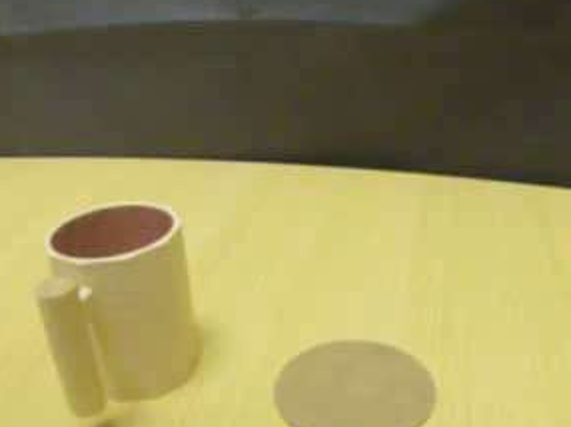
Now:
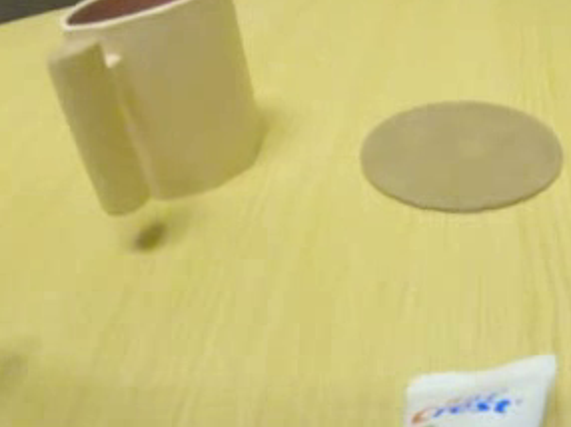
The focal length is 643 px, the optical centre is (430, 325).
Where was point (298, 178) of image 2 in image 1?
[223, 399]
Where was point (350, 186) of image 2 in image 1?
[262, 412]
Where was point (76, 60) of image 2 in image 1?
[58, 299]
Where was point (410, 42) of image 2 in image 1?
[334, 265]
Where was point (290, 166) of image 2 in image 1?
[218, 387]
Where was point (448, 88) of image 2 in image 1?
[355, 320]
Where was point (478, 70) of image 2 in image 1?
[384, 303]
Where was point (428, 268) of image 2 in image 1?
out of view
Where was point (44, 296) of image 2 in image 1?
out of view
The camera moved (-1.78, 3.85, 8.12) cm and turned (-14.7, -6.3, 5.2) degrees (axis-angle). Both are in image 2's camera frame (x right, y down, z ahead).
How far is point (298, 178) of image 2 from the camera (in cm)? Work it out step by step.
Match in image 1: (223, 399)
Lens distortion: too large to triangulate
Estimated depth ≈ 27.9 cm
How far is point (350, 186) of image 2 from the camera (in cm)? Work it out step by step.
Match in image 1: (262, 412)
Lens distortion: too large to triangulate
Estimated depth ≈ 27.3 cm
